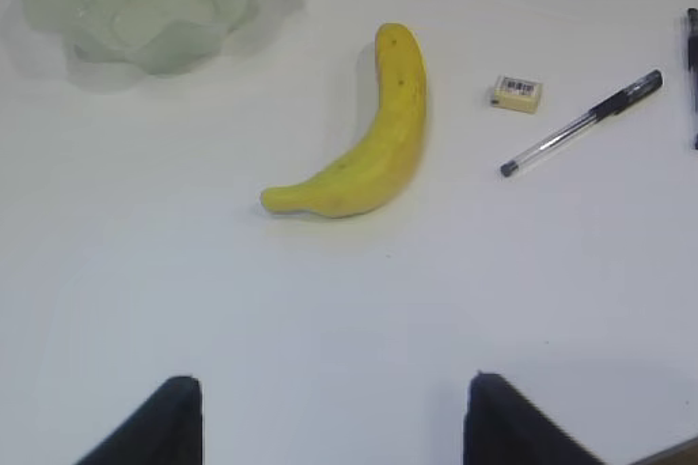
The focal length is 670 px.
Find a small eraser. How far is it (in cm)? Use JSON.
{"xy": [518, 93], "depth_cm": 47.7}
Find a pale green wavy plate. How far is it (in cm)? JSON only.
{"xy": [63, 4], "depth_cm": 58.6}
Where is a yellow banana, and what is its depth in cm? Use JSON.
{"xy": [368, 140], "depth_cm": 42.7}
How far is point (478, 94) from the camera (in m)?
0.495
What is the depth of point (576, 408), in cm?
34.8
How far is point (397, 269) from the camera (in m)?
0.407
